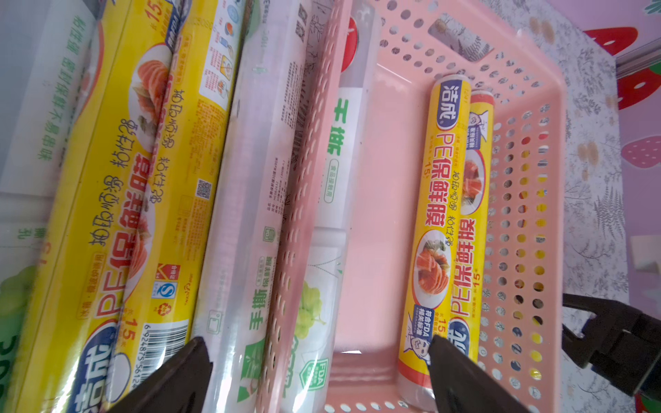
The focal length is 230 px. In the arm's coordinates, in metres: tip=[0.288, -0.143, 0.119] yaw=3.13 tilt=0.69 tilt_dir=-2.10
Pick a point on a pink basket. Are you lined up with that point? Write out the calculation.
Pink basket: at (520, 334)
Going straight down, the gripper lands at: (303, 323)
Gap right in the image ≈ 0.235 m
Gap up in the image ≈ -0.046 m
Image right, in the arm's axes = (cos(yaw), sin(yaw)) = (cos(3.13), sin(3.13)) = (-1.000, 0.012)
Image up, in the arm's axes = (-sin(yaw), cos(yaw)) = (-0.012, -1.000)
Move = gap right × image right + gap up × image up = 0.235 × (-1.000, 0.012) + (-0.046) × (-0.012, -1.000) = (-0.234, 0.049) m
New position = tip + move = (0.288, -0.143) + (-0.234, 0.049) = (0.054, -0.094) m
Length of the move = √((-0.234)² + 0.049²) = 0.239 m
Lined up (within 0.02 m)? 0.239 ≥ 0.02, so no
